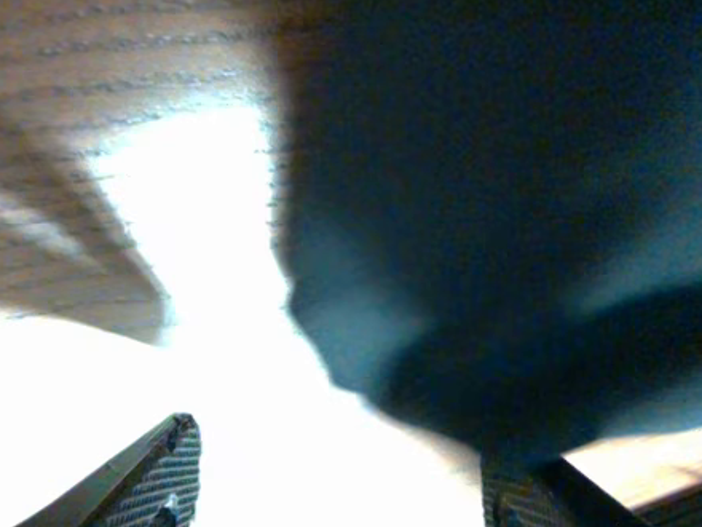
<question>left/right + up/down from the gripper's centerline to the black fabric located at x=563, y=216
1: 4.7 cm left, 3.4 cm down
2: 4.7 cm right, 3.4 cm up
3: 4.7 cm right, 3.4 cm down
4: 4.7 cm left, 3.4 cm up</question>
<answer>2</answer>
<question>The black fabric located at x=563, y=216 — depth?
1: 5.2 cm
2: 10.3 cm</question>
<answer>2</answer>
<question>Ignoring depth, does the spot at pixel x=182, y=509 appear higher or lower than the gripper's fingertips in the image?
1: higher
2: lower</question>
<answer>2</answer>
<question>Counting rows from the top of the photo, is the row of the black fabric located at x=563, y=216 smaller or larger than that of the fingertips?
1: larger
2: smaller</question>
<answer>2</answer>
